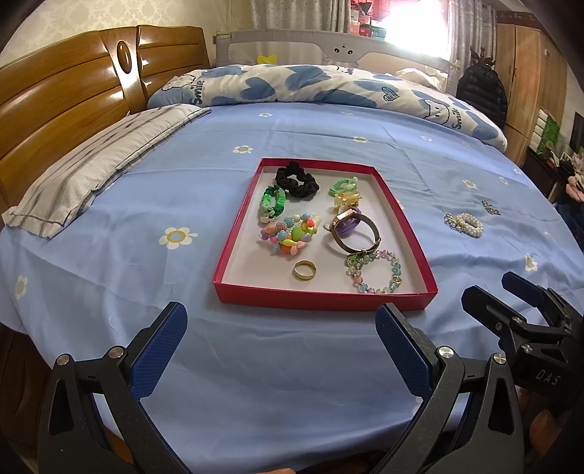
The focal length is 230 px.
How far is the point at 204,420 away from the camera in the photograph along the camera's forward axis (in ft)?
0.400

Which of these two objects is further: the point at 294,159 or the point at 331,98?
the point at 331,98

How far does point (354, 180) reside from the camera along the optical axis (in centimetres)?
34.6

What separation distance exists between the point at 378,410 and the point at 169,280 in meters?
0.232

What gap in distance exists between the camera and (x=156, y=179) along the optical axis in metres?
0.391

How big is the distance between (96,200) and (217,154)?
0.290 m

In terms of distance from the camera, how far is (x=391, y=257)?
244 millimetres

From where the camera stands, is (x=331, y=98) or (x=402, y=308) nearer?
(x=402, y=308)

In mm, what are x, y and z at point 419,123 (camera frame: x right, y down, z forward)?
(605, -515, 759)

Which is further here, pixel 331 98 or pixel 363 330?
pixel 331 98

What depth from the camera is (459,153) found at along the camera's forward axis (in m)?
0.579

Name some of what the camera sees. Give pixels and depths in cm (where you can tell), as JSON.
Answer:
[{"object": "rolled blue-and-white quilt", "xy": [329, 88], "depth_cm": 79.5}, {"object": "wooden headboard", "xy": [66, 98]}, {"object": "pearl bracelet", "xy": [464, 224]}, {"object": "small silver brooch", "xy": [490, 208]}, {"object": "watch", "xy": [355, 228], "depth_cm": 28.6}, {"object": "gold ring", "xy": [305, 270]}]

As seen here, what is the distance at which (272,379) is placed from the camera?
15.0 centimetres

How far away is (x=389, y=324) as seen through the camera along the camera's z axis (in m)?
0.093

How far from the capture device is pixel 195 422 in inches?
4.72

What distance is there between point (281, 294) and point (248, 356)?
0.192ft

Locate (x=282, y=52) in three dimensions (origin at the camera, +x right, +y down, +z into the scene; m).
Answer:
(0.006, -1.395, 1.245)

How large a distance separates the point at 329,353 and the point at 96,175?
54.9cm
